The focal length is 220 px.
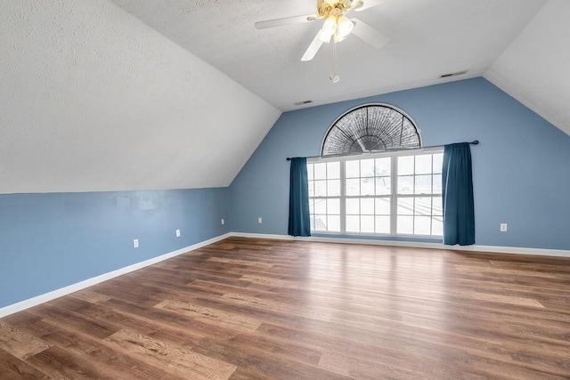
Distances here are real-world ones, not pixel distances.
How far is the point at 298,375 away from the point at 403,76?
11.7 ft

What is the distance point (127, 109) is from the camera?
2.25 metres

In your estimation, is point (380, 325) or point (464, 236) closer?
point (380, 325)

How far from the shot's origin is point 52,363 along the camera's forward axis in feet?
4.92

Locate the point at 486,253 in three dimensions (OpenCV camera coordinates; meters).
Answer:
(2.99, 0.94, 3.32)

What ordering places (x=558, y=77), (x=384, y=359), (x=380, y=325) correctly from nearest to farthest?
(x=384, y=359) < (x=380, y=325) < (x=558, y=77)

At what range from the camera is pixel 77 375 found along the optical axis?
140cm

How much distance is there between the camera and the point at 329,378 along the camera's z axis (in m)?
1.31

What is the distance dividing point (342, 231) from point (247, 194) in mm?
2158

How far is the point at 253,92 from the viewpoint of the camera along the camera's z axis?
11.1 feet

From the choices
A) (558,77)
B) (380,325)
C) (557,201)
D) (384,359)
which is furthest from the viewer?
(557,201)

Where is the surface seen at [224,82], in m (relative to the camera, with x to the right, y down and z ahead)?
(-0.77, -1.38, 2.88)

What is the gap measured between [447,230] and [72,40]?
4720 millimetres

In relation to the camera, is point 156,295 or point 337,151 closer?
point 156,295

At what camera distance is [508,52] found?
2.51 m

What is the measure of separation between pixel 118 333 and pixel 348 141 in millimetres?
3890

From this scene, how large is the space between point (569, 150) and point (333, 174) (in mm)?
3127

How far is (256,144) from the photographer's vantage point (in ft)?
15.2

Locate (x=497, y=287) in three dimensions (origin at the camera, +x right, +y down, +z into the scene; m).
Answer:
(2.18, 1.01, 2.30)

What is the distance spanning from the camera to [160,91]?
2.33 meters

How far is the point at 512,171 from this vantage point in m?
3.20

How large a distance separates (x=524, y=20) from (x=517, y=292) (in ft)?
8.35

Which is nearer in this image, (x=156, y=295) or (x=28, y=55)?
(x=28, y=55)
